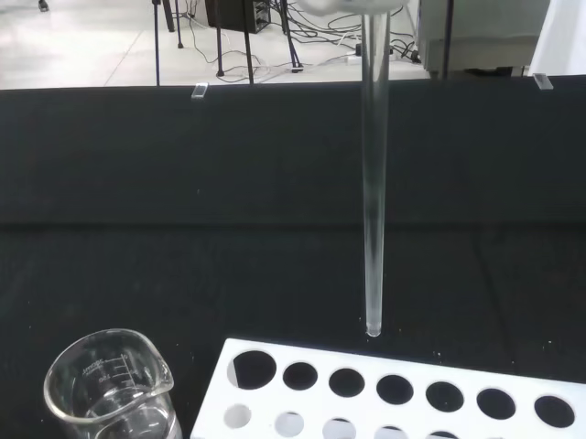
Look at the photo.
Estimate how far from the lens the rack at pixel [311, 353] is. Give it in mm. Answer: approx. 359 mm
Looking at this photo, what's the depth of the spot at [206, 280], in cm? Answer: approx. 53.7 cm
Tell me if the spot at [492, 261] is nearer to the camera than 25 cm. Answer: no
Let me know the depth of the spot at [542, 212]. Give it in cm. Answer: approx. 59.2 cm
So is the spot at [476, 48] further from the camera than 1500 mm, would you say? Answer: yes
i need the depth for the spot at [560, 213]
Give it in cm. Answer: approx. 58.9 cm
